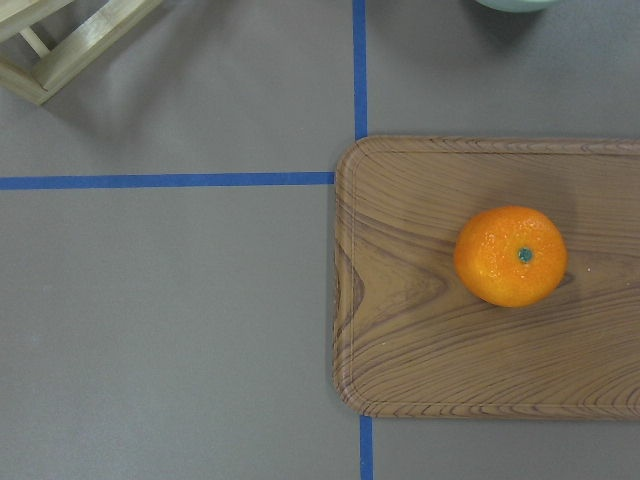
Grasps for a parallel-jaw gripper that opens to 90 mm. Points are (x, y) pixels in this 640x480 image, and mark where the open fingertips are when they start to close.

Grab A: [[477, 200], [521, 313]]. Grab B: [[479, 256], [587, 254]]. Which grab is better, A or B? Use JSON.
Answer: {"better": "A", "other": "finger_hits_object"}

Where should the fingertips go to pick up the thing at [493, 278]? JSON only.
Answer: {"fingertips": [[499, 318], [504, 192]]}

